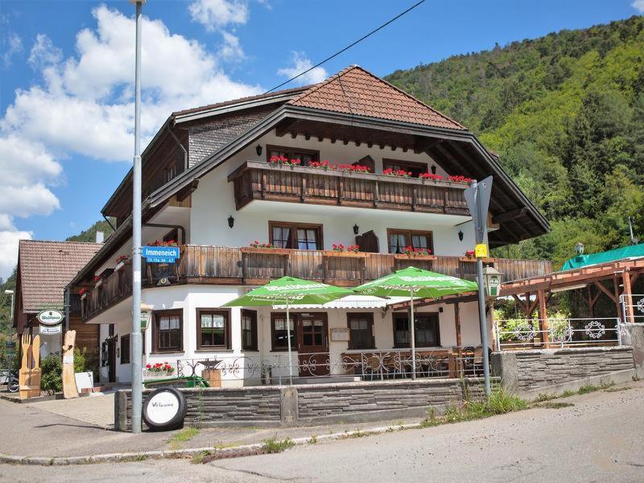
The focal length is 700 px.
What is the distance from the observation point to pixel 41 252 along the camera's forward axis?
42.4m

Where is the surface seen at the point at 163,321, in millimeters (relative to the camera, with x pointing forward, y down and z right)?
(21250, 2435, -4833)

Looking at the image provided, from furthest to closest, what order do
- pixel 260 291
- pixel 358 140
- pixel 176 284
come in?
pixel 358 140 → pixel 176 284 → pixel 260 291

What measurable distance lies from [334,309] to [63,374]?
32.5ft

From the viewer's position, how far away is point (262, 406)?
13086mm

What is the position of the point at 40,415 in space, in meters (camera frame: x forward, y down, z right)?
(18.69, 4.66, -7.52)

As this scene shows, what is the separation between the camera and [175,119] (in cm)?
2220

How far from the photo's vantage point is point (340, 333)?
22891 mm

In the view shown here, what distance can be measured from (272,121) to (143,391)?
10522mm

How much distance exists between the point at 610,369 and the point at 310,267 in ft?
30.7

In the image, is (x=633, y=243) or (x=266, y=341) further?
(x=633, y=243)

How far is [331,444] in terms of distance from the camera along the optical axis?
35.7 ft

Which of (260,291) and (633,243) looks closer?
(260,291)

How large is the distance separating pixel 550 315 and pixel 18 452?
28475 millimetres

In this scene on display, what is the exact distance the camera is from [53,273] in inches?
1636

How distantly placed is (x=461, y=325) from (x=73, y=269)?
1040 inches

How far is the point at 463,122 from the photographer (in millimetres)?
79438

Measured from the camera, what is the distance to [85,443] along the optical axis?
12.0 m

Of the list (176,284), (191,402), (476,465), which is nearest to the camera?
(476,465)

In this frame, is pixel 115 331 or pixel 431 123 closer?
pixel 431 123

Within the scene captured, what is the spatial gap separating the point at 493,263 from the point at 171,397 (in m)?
14.6

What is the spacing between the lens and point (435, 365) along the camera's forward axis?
19.1 meters

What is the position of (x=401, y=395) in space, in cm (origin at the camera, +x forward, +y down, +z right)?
(1325, 292, 150)
